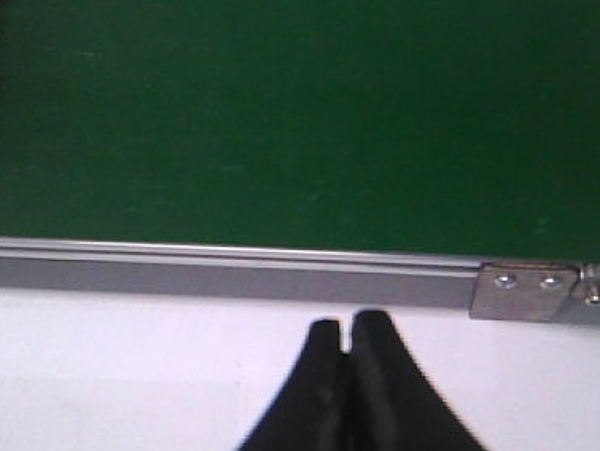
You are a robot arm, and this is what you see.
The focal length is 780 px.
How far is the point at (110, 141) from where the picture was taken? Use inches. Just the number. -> 11.9
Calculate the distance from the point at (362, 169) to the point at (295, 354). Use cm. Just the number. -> 9.4
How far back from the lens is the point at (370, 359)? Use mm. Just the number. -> 98
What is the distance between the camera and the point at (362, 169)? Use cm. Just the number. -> 28.7
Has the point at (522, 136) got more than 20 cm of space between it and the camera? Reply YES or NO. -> YES
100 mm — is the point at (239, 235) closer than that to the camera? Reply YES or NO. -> NO
